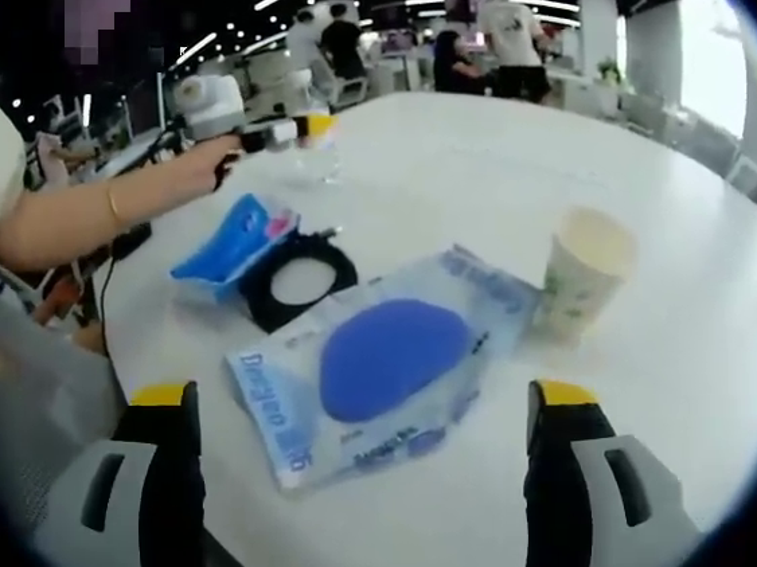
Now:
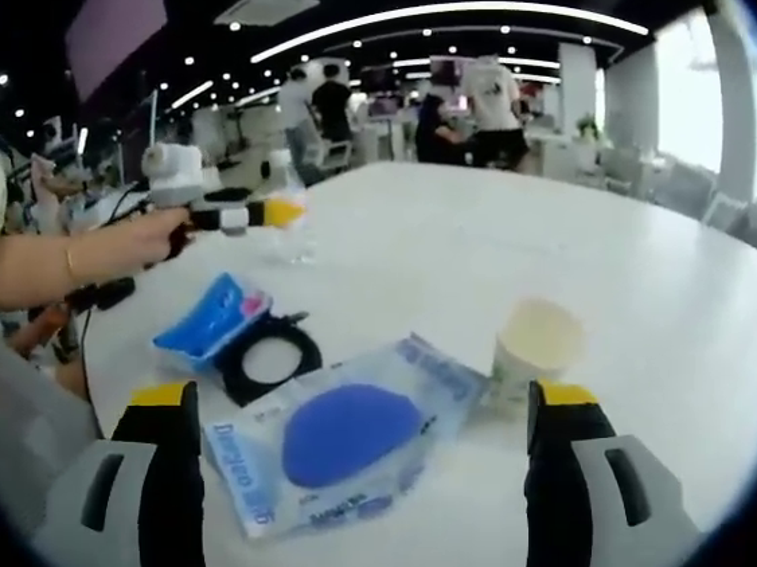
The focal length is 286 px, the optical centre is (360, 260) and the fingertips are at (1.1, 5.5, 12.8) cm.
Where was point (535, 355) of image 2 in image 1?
[595, 258]
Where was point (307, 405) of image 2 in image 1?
[344, 325]
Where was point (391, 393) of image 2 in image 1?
[438, 307]
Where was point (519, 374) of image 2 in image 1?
[575, 283]
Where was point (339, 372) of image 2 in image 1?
[378, 288]
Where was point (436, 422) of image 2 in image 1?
[488, 339]
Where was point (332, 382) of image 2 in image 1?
[371, 298]
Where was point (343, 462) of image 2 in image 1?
[388, 390]
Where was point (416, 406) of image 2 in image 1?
[465, 322]
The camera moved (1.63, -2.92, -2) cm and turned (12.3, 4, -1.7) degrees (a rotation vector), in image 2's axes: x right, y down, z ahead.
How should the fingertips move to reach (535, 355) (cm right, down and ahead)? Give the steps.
Match in image 1: (595, 258)
Lens distortion: too large to triangulate
Estimated depth ≈ 15.1 cm
Right of the camera ≈ 11.2 cm
Down from the camera ≈ 6.1 cm
Offset = (right, down, depth) − fingertips = (11.2, 6.1, 15.1) − (1.1, 5.5, 12.8) = (10.1, 0.6, 2.3) cm
Between the fingers? no
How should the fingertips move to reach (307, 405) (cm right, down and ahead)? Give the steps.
Match in image 1: (344, 325)
Lens distortion: too large to triangulate
Estimated depth ≈ 21.1 cm
Right of the camera ≈ -4.4 cm
Down from the camera ≈ 11.9 cm
Offset = (right, down, depth) − fingertips = (-4.4, 11.9, 21.1) − (1.1, 5.5, 12.8) = (-5.5, 6.4, 8.3) cm
Between the fingers? no
